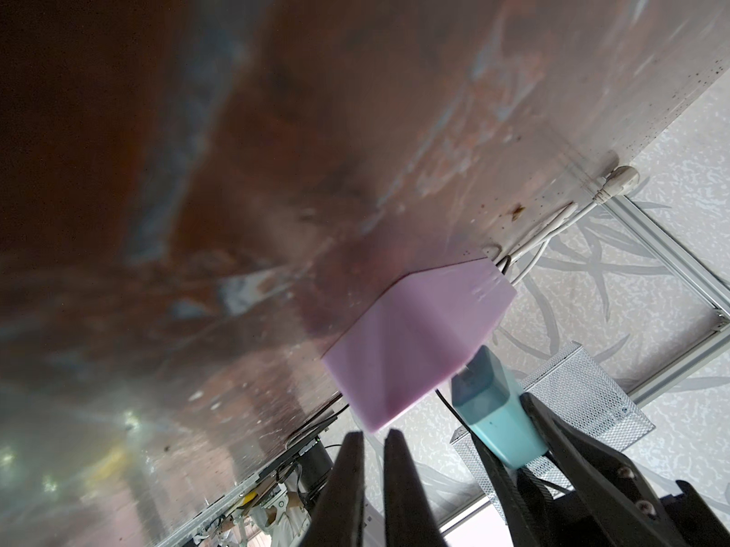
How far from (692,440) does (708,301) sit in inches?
10.78

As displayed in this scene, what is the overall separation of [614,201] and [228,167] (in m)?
0.883

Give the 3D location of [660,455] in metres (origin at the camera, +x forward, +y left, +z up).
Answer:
(0.637, -0.634, -0.365)

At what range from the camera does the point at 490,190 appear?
8.5 centimetres

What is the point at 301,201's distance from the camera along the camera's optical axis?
3.6cm

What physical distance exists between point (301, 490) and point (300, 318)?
1.959 feet

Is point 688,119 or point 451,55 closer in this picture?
point 451,55

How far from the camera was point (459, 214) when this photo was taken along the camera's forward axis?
3.26 inches

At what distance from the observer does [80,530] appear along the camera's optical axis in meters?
0.086

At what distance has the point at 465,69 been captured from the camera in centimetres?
3.6

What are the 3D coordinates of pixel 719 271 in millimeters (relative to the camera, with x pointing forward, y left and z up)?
(589, -708, 3)

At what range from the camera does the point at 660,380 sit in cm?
62.2

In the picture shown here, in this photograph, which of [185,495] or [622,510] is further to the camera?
[185,495]

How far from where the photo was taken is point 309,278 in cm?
5.4

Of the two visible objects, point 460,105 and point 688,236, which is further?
point 688,236

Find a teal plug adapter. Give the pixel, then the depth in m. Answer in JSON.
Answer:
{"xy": [492, 412], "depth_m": 0.148}

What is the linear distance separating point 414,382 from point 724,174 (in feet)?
2.153

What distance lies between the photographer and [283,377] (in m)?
0.098
